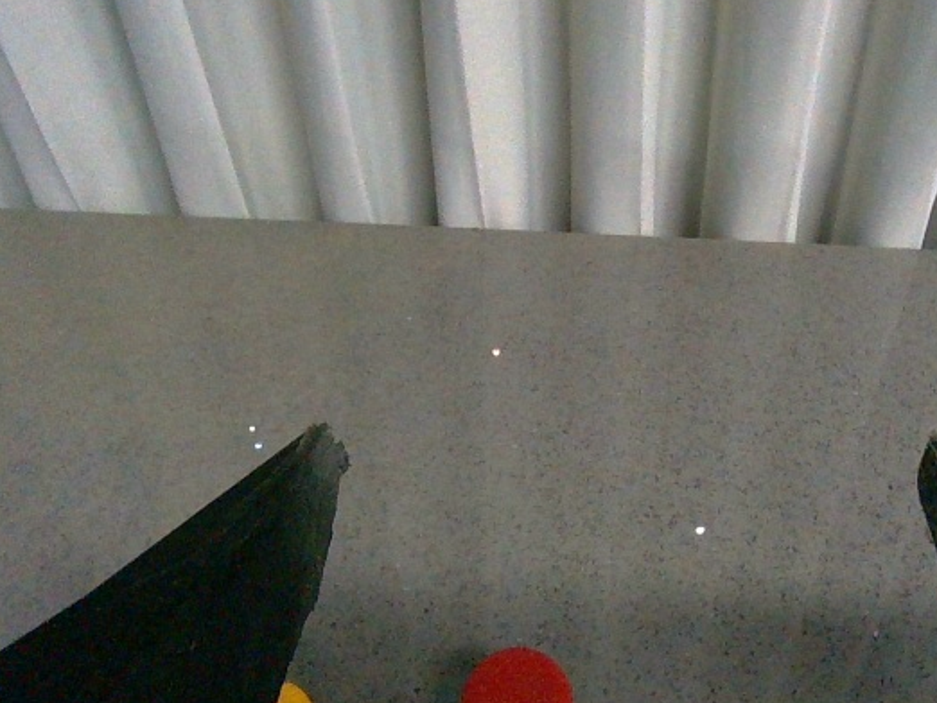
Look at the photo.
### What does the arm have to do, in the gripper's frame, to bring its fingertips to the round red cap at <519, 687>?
left by 2.2 centimeters, down by 16.3 centimeters, forward by 6.5 centimeters

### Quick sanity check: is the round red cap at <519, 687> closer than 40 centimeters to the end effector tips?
yes

